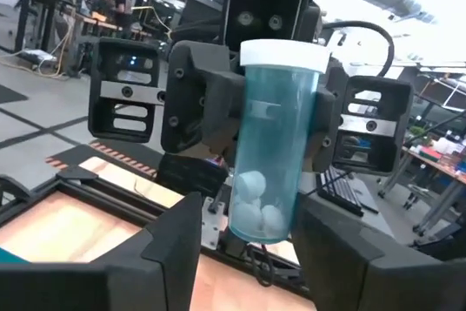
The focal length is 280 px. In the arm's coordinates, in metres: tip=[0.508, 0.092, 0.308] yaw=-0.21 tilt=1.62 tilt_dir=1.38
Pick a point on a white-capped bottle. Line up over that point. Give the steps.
White-capped bottle: pixel (271, 140)
Going straight down, the gripper lands: below the picture
Offset right in the picture ≈ -0.006 m
Offset up in the picture ≈ -0.016 m (measured in the arm's xy plane; from this camera angle, the point appears above the landing spot)
Picture right, in the arm's axes = (cos(yaw), sin(yaw)) = (cos(-0.21), sin(-0.21)) = (0.978, -0.208)
Picture up, in the arm's axes = (-sin(yaw), cos(yaw)) = (0.208, 0.978)
Move = offset right × picture right + offset up × picture up = -0.006 × (0.978, -0.208) + (-0.016) × (0.208, 0.978) = (-0.009, -0.014) m
Goal = tip + move = (0.508, 0.092) + (-0.009, -0.014) = (0.499, 0.078) m
Distance to move = √((-0.009)² + (-0.014)²) = 0.017 m
Lined up already (within 0.02 m)? 0.017 < 0.02, so yes
